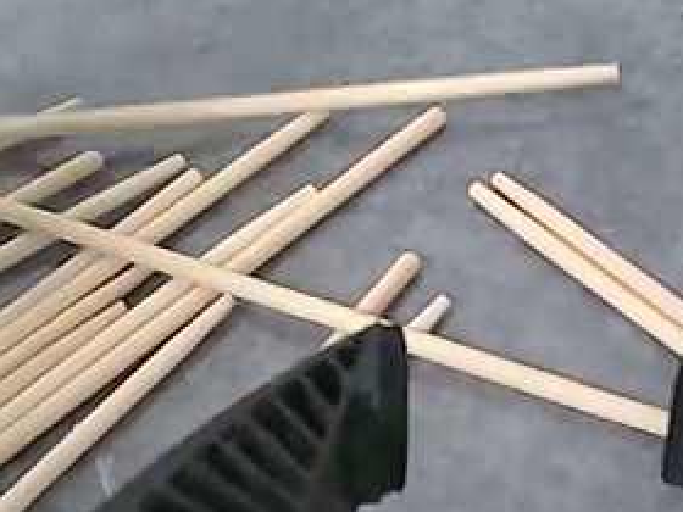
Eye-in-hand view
Q: Judge whether the surface at [286, 398] lies more than 5.3 centimetres away from the camera. Format: JSON
A: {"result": true}
Q: Judge whether the surface at [15, 388] lies more than 10 centimetres away from the camera. Format: JSON
A: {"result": true}
Q: Judge whether the surface at [435, 452] lies more than 50 centimetres away from the camera. Format: JSON
A: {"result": false}
Q: Judge whether the surface at [120, 54] lies more than 50 centimetres away from the camera. Format: JSON
A: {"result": false}
